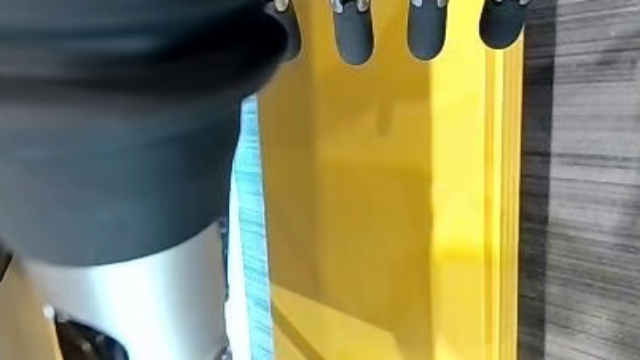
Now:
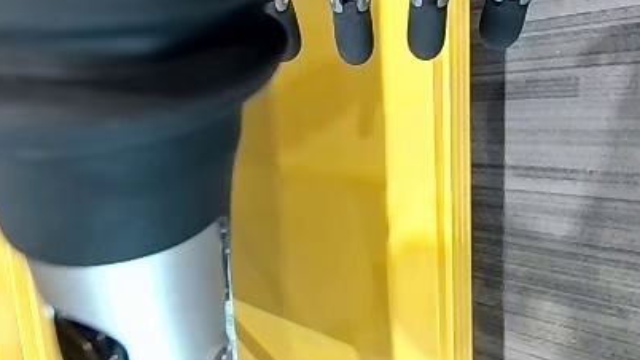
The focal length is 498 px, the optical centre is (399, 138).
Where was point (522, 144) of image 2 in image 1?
[571, 130]
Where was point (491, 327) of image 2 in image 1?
[531, 319]
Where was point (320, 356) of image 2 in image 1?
[358, 341]
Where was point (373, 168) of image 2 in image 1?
[421, 149]
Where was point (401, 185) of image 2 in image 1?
[452, 167]
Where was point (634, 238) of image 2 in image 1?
out of view
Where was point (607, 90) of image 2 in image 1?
out of view
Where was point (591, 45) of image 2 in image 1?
out of view
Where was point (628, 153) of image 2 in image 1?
out of view
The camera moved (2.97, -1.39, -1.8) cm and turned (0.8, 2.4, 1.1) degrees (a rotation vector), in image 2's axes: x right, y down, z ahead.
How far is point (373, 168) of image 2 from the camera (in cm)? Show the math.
Match in image 1: (421, 149)
Lens distortion: small
With the camera's turn undone = (421, 149) rotated by (-0.8, -2.4, -1.1) degrees = (400, 156)
Parallax in x = 400 − 373 = 27 px
Pixels from centre = 400 − 399 = 1 px
Depth = (focal length × move right − pixels from centre × move ahead) / parallax = (498 × 2.97 − 1 × (-1.8)) / 27 = (1479.06 − (-1.8)) / 27 = 1480.86 / 27 = 54.8 cm
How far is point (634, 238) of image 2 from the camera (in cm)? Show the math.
Match in image 1: out of view, so can't triangulate
Depth ≈ 63.0 cm
